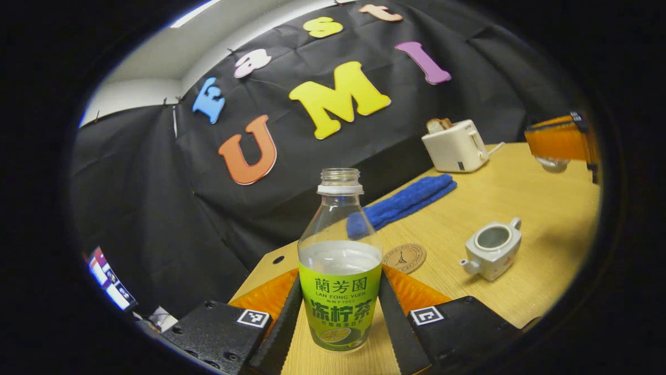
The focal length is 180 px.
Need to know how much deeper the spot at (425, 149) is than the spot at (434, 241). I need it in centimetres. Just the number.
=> 34.6
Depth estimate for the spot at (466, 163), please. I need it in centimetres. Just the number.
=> 39.6
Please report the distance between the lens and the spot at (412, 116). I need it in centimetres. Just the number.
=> 57.1
